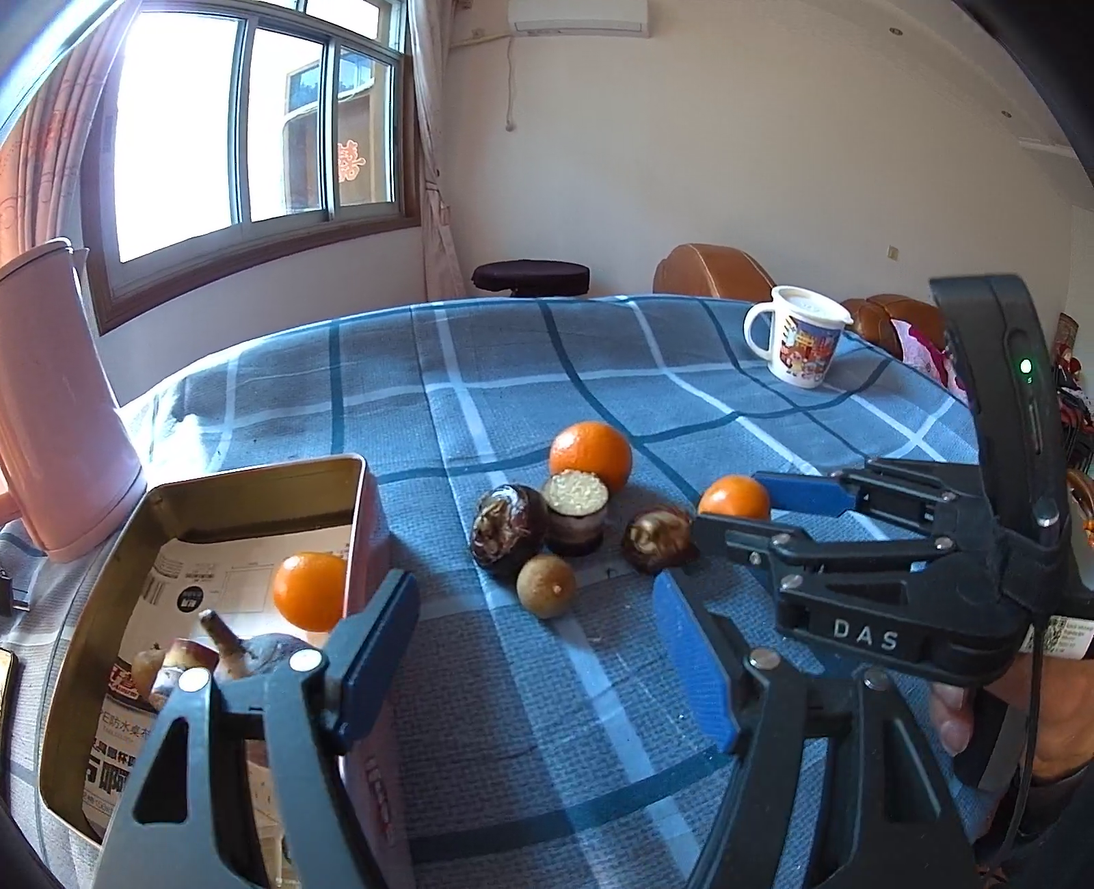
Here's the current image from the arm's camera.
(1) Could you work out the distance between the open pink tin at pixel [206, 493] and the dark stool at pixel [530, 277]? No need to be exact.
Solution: 1924mm
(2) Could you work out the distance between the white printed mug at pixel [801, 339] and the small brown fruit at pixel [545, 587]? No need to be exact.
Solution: 397mm
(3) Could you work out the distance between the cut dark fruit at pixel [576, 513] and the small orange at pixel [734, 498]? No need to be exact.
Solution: 72mm
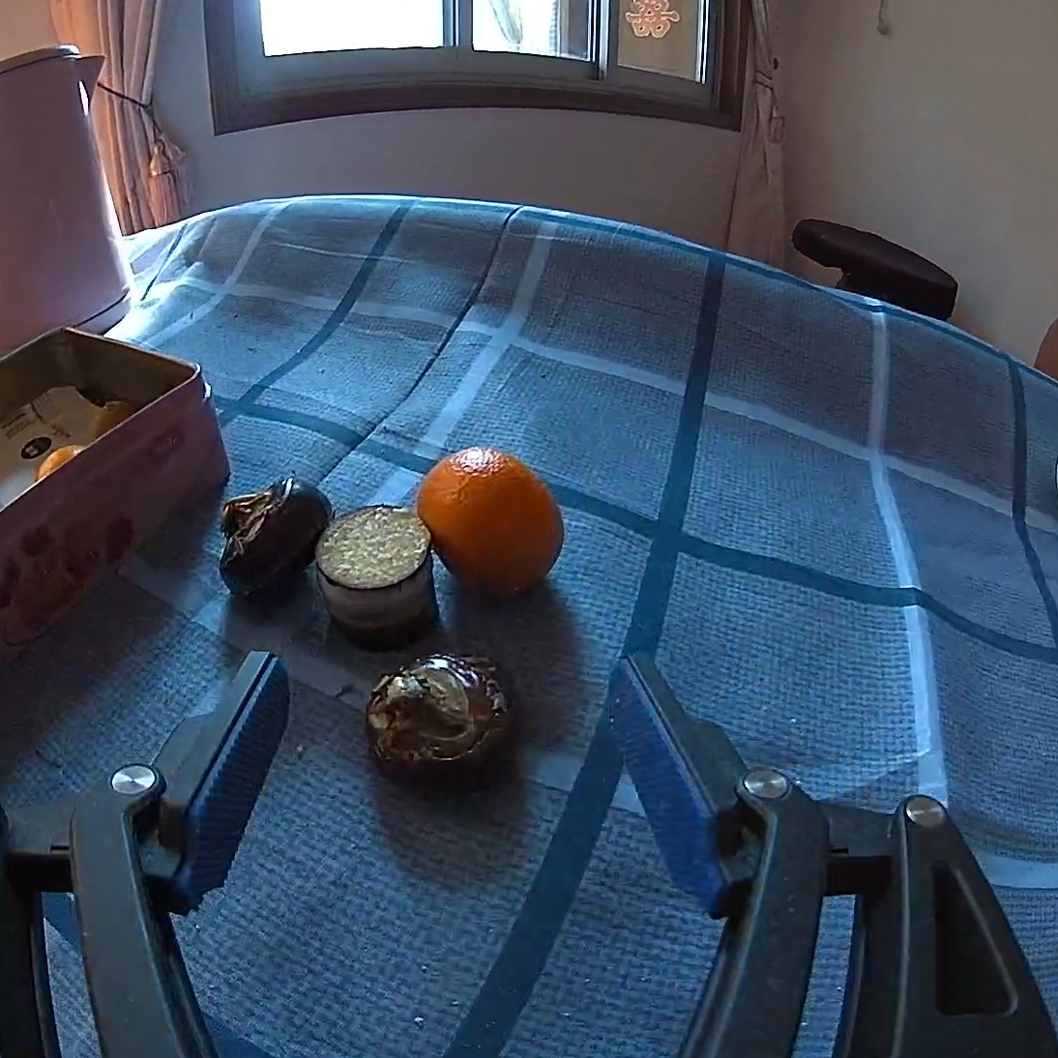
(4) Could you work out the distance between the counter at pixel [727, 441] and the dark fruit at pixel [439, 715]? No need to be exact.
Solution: 196mm
